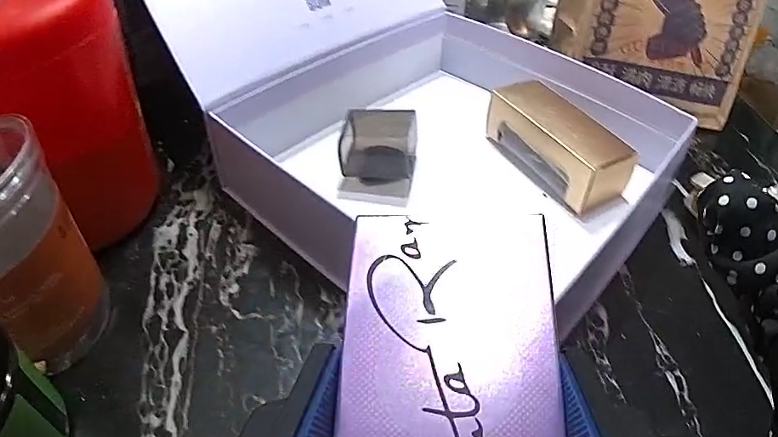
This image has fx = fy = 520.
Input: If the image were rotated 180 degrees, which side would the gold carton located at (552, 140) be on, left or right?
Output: left
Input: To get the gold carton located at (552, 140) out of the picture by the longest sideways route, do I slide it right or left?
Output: left
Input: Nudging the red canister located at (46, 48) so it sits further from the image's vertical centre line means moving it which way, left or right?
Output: left
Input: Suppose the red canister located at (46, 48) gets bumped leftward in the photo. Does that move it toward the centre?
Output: no
